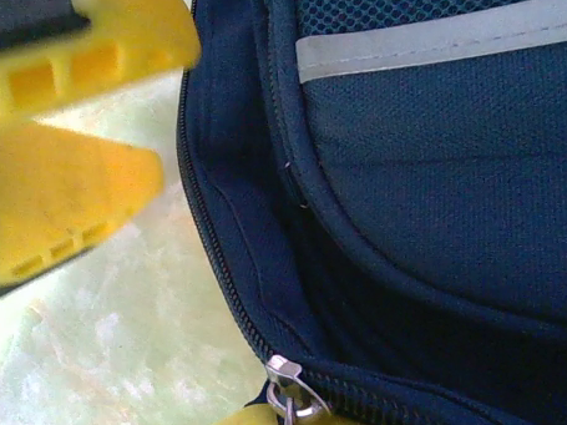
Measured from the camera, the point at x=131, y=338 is 19.7 cm away.
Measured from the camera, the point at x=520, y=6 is 9.5 cm away.
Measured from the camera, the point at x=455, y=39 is 10.0 cm away.
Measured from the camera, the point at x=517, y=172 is 10.1 cm away.
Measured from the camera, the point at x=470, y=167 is 10.5 cm away.
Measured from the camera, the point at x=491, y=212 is 10.3 cm away.
